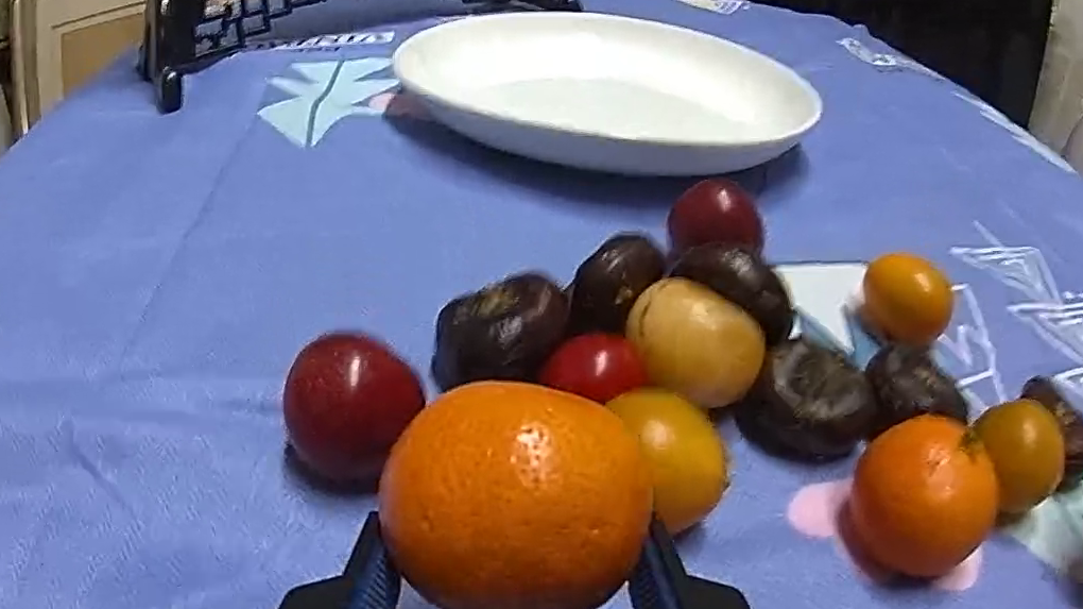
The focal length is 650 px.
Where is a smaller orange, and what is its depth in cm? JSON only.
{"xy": [907, 295], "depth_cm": 21.6}
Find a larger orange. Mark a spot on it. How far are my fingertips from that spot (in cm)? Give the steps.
Where the fingertips would meet: at (511, 540), depth ≈ 13.1 cm
Larger orange: at (512, 492), depth ≈ 9.6 cm
Ahead = object depth - fingertip depth = 9.6 - 13.1 = -3.5 cm
Right of the fingertips ≈ 0.0 cm
Down from the fingertips ≈ -1.7 cm
Distance = √(ahead² + right² + down²) = √((-3.5)² + 0.0² + (-1.7)²) = 3.9 cm
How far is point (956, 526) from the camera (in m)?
0.136
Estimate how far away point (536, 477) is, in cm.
9.7
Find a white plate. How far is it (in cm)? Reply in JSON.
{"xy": [613, 94], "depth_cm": 40.0}
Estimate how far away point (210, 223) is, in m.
0.274
